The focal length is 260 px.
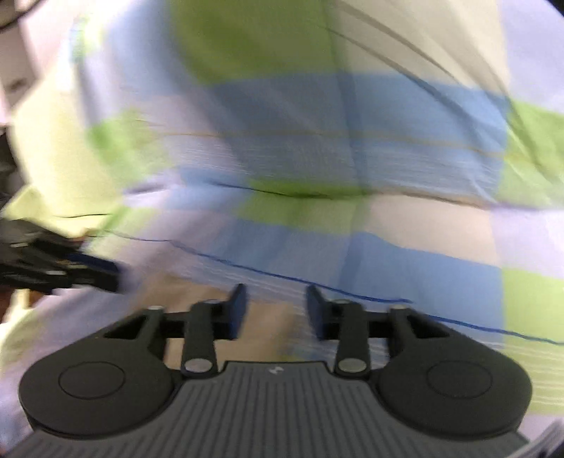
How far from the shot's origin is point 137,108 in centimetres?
33.2

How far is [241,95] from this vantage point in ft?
0.823

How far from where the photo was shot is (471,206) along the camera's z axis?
0.242 meters

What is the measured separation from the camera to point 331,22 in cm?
16.8

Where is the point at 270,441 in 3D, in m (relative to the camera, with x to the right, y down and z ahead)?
(-0.002, 0.037, 0.035)

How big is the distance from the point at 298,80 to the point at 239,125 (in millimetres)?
90

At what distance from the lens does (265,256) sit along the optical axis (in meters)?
0.274

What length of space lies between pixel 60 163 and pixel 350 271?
0.741m

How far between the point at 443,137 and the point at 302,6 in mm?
178

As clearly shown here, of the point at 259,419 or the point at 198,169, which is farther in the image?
the point at 198,169

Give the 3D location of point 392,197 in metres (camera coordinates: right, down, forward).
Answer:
(0.129, -0.040, 0.283)

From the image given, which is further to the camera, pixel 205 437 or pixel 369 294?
pixel 369 294

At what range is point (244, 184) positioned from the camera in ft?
1.177

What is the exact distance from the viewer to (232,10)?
185mm

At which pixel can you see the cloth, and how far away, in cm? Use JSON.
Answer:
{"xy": [275, 328], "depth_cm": 21.1}

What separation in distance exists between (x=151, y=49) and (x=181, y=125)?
12.0cm

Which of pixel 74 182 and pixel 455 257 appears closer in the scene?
pixel 455 257

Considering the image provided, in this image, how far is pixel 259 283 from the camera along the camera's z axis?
0.819ft
